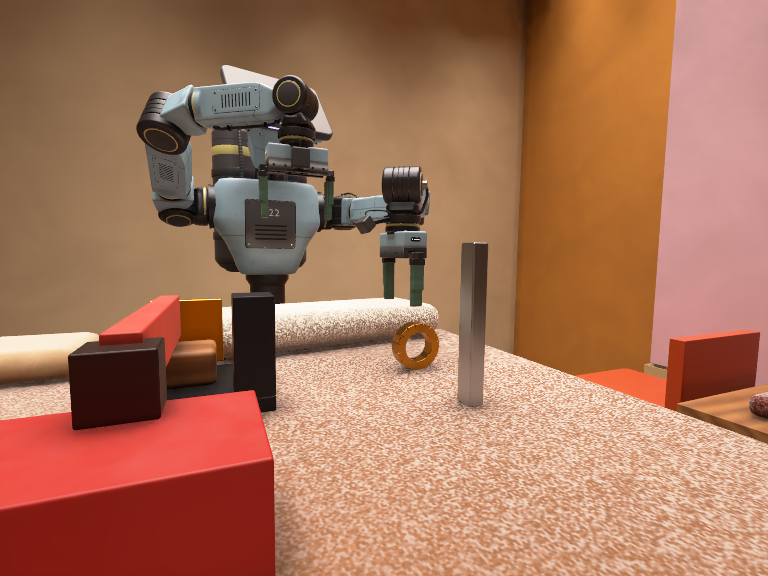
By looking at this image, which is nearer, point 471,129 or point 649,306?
point 649,306

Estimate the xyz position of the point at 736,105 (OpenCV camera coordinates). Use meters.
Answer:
(1.230, -0.637, 1.387)

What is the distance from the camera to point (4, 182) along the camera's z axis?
181.6cm

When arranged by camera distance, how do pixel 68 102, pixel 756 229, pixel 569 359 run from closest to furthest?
pixel 756 229
pixel 68 102
pixel 569 359

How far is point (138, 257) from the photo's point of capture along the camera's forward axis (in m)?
2.046

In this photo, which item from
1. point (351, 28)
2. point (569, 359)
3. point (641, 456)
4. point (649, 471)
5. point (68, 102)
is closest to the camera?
point (649, 471)

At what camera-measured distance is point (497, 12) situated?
2748 mm

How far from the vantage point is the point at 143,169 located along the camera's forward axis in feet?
6.630

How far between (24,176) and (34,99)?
0.356 meters

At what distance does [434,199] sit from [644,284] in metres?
1.323

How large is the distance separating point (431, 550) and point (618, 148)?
2.529 meters

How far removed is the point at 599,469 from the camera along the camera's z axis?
1.255 feet

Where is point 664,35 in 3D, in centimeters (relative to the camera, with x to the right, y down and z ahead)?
(140.4, -126.4, 199.0)

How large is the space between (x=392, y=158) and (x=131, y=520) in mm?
2531

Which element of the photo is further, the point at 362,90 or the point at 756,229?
the point at 362,90

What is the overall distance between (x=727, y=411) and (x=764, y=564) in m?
0.843

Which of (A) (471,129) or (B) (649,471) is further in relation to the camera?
(A) (471,129)

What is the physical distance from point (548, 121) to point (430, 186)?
918 mm

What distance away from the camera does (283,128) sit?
72.4 cm

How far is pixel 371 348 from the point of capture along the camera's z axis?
2.794 ft

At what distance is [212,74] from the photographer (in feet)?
6.903

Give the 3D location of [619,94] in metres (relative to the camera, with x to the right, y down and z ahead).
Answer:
(1.313, -1.079, 2.217)

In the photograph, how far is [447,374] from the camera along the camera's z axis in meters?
0.676
